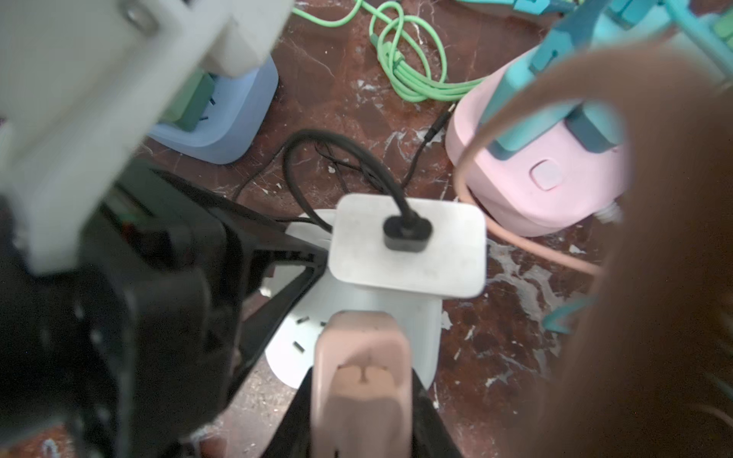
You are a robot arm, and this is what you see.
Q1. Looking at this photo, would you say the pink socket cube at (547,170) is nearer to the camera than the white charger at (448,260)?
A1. no

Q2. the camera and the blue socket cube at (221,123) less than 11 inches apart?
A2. yes

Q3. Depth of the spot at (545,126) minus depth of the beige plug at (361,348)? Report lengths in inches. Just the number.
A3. 2.7

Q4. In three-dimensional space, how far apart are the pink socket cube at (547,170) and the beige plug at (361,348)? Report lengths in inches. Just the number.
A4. 5.8

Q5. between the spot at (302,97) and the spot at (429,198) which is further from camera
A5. spot at (302,97)

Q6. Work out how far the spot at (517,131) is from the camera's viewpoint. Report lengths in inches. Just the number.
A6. 5.1

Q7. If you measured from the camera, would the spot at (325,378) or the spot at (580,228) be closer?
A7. spot at (325,378)

